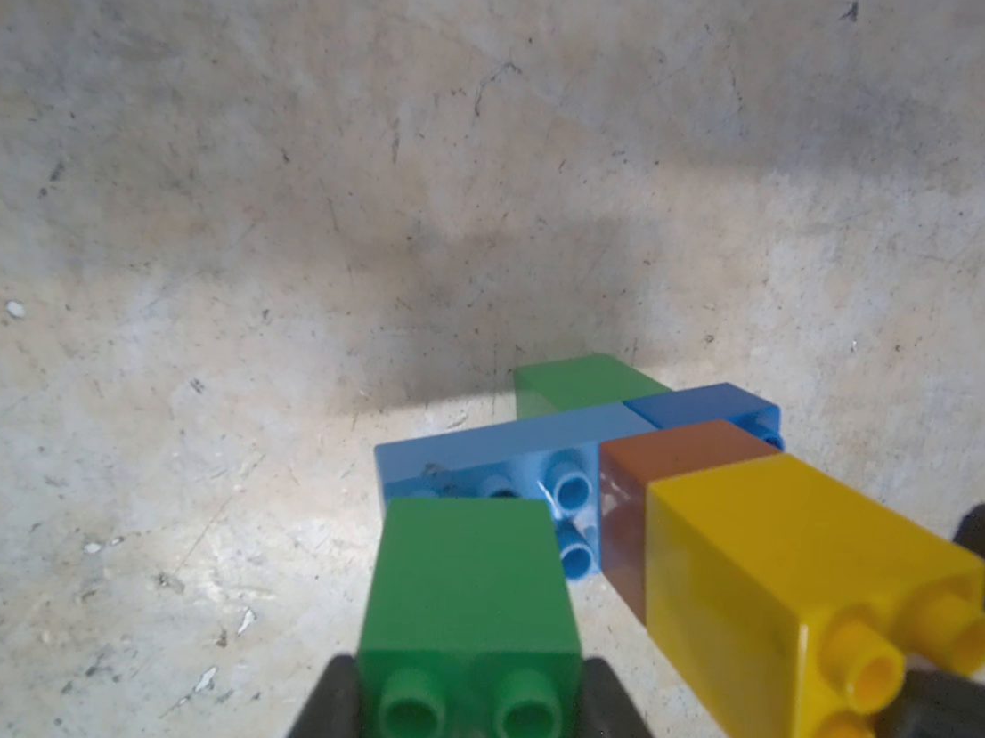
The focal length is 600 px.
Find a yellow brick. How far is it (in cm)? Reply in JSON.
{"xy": [795, 583], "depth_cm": 7.9}
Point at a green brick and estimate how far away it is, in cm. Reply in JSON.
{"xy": [468, 639], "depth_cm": 7.7}
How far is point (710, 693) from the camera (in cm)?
9.5
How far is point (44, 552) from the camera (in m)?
0.163
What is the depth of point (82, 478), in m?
0.161
